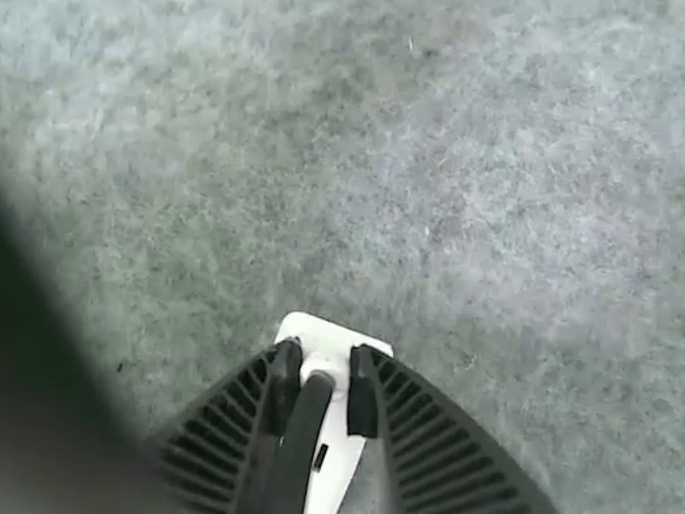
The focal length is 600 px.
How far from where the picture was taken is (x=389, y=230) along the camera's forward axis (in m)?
0.168

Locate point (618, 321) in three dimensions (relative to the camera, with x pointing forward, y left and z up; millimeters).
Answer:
(164, -75, -18)

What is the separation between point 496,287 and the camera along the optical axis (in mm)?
168

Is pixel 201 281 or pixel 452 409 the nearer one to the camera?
pixel 452 409

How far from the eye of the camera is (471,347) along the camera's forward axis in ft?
0.549

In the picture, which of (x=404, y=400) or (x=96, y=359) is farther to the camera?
(x=96, y=359)

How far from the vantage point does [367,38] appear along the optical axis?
172mm

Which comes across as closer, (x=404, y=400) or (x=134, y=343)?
(x=404, y=400)

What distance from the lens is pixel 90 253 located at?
0.566 ft

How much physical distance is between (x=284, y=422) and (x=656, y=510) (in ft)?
0.363

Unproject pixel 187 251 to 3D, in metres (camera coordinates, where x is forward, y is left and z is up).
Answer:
(0.171, 0.044, 0.002)

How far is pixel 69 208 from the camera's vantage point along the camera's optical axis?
0.174m

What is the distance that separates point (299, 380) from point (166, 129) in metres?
0.092

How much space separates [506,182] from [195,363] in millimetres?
101

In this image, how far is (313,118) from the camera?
0.171 meters

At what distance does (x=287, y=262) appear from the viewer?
0.169 m

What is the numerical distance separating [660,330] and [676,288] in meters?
0.012

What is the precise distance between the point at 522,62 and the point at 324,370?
10.5cm

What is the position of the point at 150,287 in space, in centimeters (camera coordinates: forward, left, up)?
(17.1, 5.5, -0.9)

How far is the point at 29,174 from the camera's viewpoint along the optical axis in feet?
0.578
